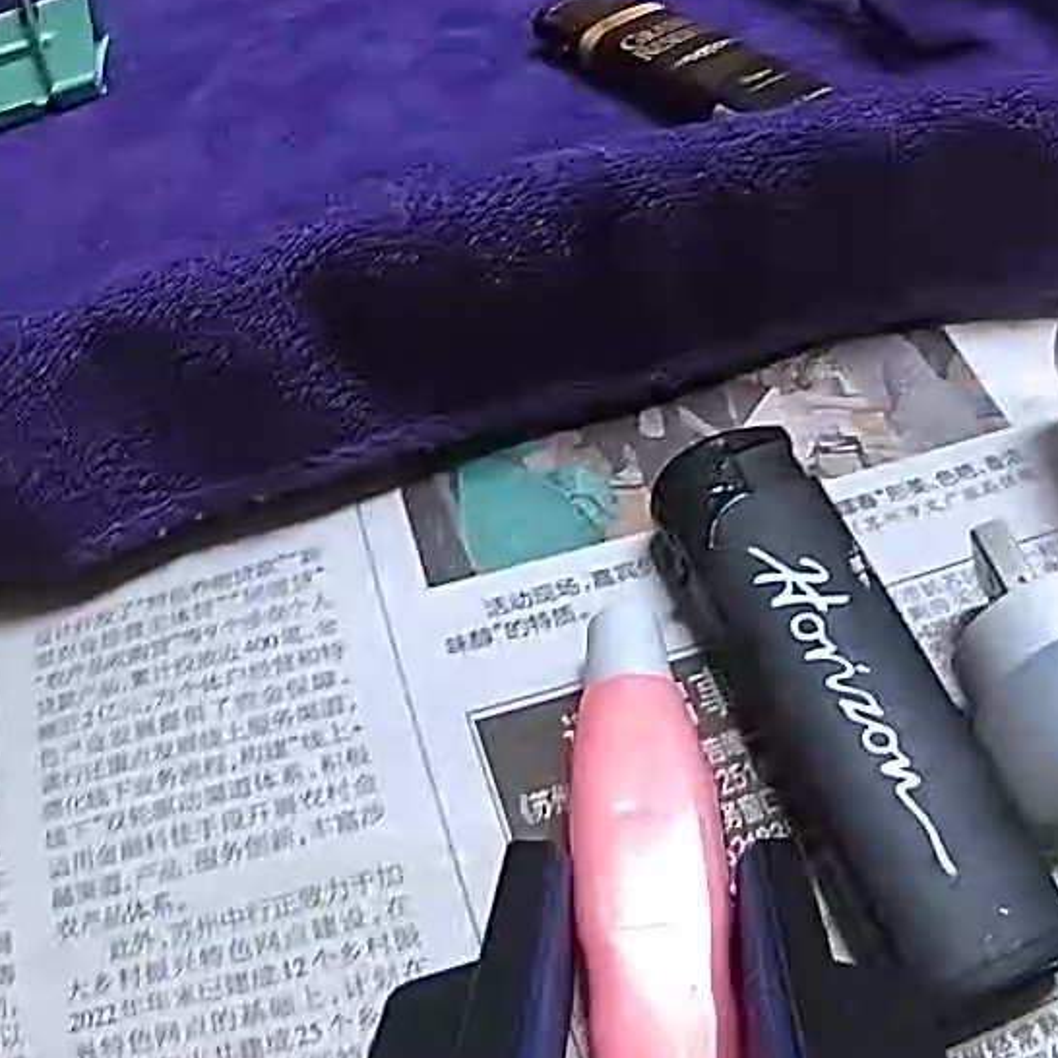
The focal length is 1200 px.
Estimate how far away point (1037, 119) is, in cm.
16.4
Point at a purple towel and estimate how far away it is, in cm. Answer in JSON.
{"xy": [320, 262], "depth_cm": 14.3}
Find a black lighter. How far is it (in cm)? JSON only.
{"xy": [863, 727], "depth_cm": 13.0}
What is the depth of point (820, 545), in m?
0.14
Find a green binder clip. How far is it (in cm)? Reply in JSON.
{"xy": [14, 49], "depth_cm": 22.3}
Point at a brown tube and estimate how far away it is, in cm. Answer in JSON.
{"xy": [679, 59], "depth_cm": 21.0}
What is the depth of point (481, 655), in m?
0.15
